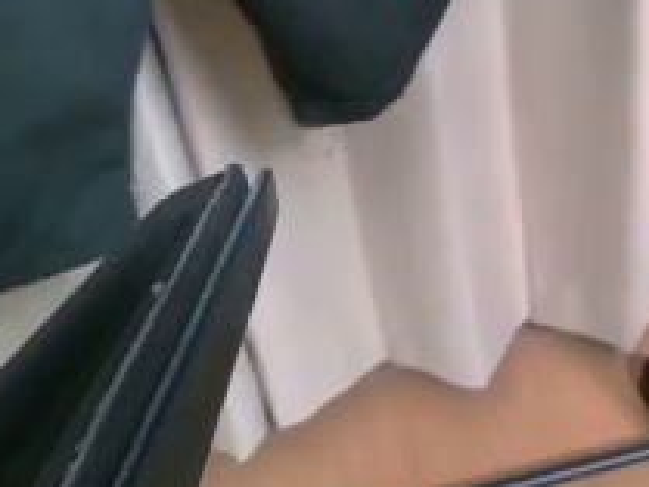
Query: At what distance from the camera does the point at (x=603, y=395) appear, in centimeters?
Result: ~113.2 centimeters
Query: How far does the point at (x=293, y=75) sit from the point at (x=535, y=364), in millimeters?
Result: ~667 millimeters
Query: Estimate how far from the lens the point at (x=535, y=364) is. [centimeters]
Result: ~118.6 centimeters
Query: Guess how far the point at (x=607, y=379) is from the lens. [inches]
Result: ~45.1 inches
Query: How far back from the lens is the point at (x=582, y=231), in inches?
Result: ~42.1 inches
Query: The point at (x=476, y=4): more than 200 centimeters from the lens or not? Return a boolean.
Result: false
